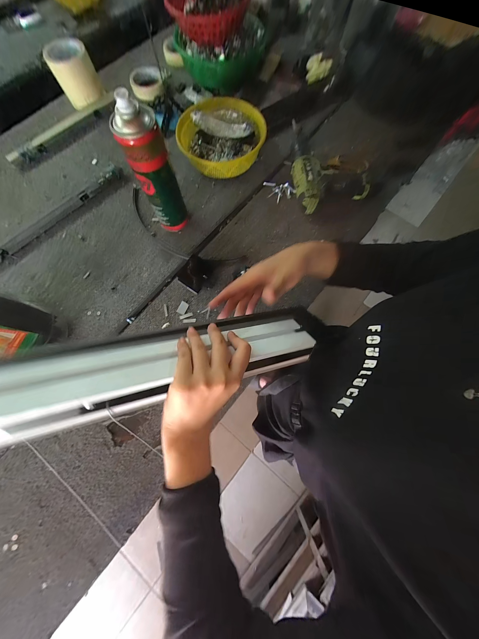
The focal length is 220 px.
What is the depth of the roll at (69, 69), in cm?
56.3
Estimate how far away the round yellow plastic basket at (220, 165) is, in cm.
50.7
